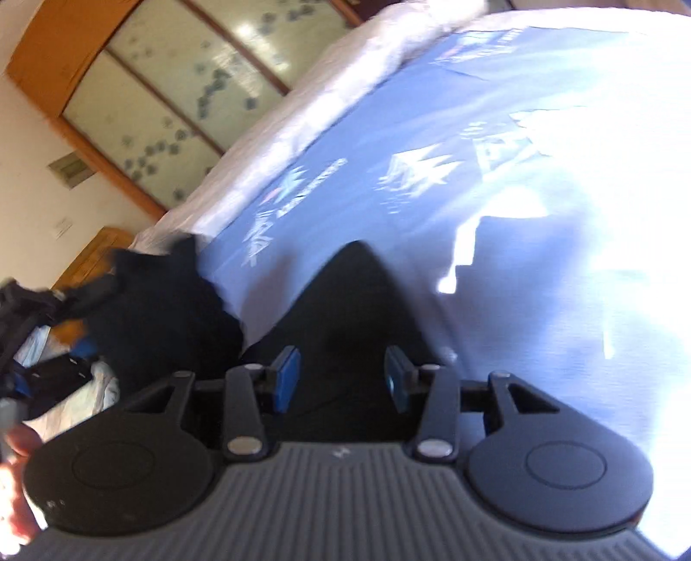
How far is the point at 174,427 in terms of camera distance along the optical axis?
0.190 ft

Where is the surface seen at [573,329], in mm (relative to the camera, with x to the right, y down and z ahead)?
(135, 29, 147)

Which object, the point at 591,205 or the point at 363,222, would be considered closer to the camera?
the point at 591,205

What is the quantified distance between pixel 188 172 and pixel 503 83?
7.440 feet

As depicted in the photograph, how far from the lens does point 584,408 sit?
0.401 ft

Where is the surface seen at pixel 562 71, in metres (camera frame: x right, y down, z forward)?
(0.285, -0.262, 0.270)

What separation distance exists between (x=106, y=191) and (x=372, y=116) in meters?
2.21

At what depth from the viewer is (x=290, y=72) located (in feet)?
5.98

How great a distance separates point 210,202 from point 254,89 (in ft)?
4.18

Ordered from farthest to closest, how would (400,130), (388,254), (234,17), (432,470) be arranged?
(234,17) > (400,130) > (388,254) > (432,470)

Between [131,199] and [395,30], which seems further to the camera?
[131,199]

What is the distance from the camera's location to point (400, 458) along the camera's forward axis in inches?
2.09

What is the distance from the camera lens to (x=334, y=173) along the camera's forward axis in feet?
1.83

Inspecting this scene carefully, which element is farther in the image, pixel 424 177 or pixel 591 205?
pixel 424 177

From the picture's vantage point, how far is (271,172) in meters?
0.84

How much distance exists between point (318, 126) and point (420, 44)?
0.38 meters

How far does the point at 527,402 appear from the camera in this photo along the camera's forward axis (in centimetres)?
7.2

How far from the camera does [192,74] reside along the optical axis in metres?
1.70

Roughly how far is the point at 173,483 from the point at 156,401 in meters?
0.04

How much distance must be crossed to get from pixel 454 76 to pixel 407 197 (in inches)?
12.79

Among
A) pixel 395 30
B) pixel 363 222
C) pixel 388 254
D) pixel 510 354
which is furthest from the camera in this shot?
pixel 395 30

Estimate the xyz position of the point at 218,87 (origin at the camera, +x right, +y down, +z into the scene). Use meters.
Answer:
(-0.809, -1.289, 1.799)

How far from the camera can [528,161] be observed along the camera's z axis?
0.24 metres
